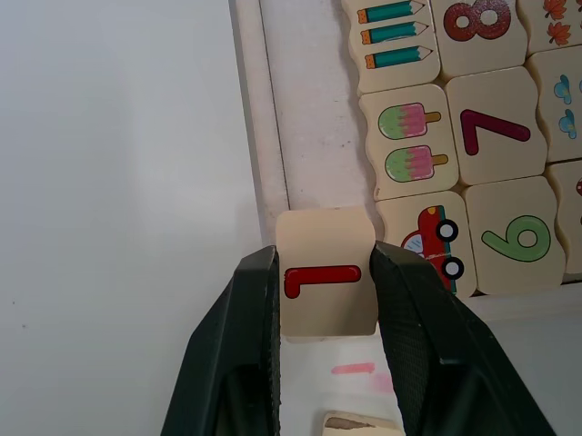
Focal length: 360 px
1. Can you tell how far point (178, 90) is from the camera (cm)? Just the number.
12.8
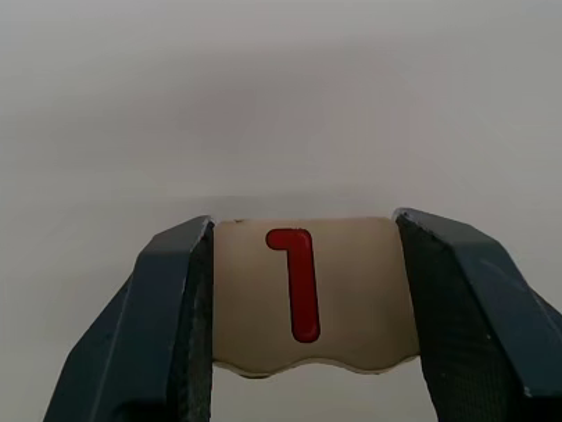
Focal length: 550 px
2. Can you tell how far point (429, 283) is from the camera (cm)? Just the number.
8.7
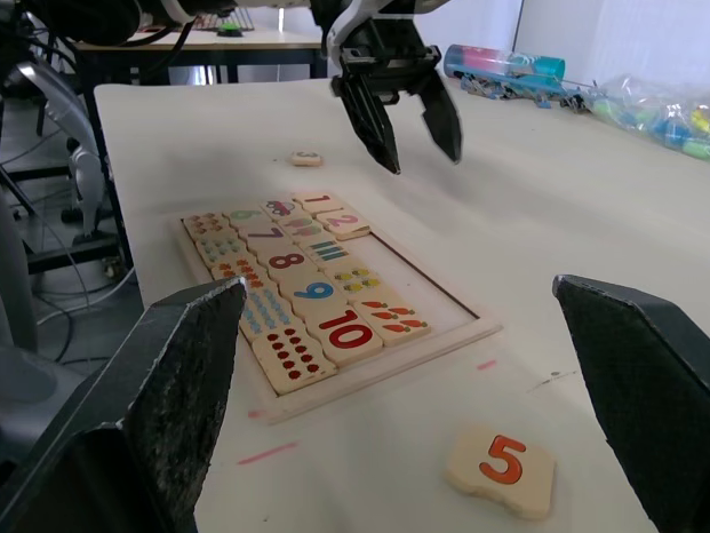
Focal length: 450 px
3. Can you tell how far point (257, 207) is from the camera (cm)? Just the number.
33.7
